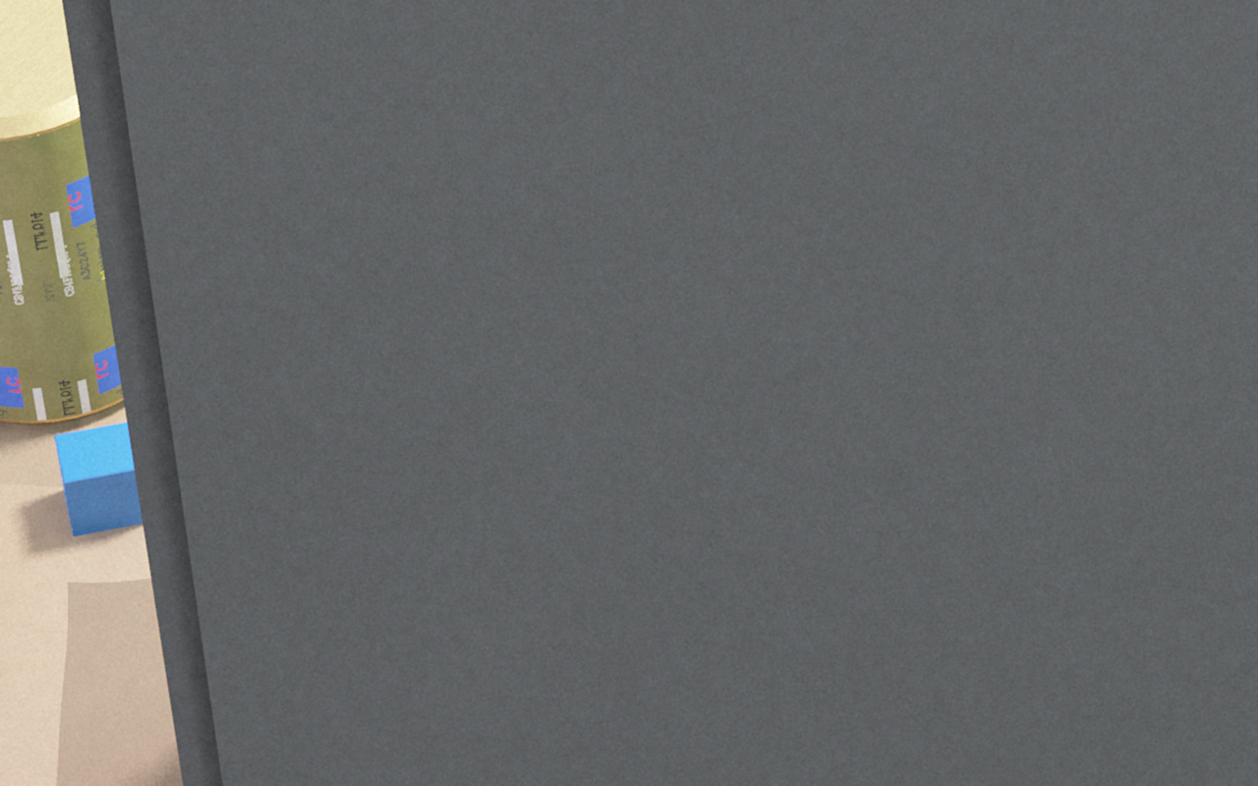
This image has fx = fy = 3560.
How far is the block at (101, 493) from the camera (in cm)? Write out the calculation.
Physical span: about 2.9 cm
Endpoints: (90, 429), (108, 530)
Span in pixels = sqrt((108 - 90)^2 + (530 - 429)^2) = 103 px
Depth = focal length * physical span / span in pixels = 3560 * 2.9 / 103 = 100.2 cm
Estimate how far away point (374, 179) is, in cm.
39.5
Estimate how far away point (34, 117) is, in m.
0.97
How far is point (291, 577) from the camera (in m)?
0.43
